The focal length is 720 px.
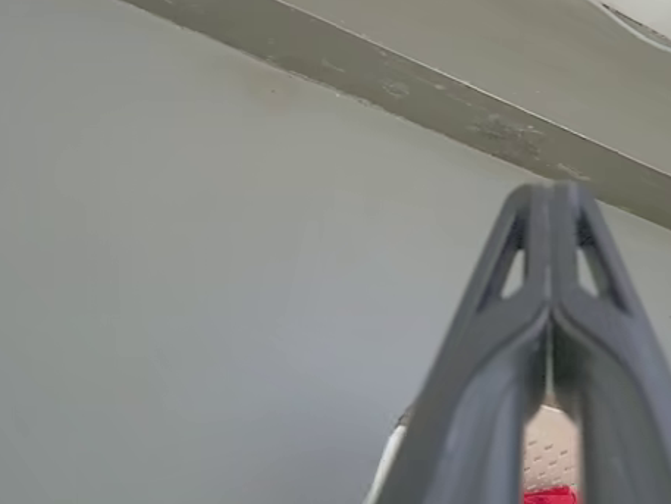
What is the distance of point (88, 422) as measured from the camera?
1.714 ft

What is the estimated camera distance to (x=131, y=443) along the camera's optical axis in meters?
0.521

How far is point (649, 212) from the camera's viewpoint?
2.598 ft

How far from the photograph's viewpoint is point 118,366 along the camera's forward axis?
21.57 inches

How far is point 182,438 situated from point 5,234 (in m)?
0.197

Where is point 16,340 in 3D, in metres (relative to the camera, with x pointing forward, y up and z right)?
(0.540, -0.055, -0.203)

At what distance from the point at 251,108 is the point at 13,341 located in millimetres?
297

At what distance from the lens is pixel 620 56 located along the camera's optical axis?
87.7cm

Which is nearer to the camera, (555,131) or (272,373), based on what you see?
(272,373)

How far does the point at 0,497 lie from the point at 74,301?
0.134 meters

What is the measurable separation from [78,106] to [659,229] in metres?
0.617

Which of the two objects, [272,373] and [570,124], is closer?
[272,373]

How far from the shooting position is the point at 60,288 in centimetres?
56.8

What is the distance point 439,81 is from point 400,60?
0.150ft

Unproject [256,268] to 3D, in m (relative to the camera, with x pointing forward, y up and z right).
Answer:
(0.620, -0.011, -0.061)

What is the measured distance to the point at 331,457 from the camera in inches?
21.57

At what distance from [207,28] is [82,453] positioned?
0.426 m

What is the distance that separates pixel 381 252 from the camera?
66.6cm

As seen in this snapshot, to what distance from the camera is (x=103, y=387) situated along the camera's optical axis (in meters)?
0.538

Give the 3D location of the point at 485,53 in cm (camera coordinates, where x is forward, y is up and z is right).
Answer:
(77.5, 22.1, 16.2)
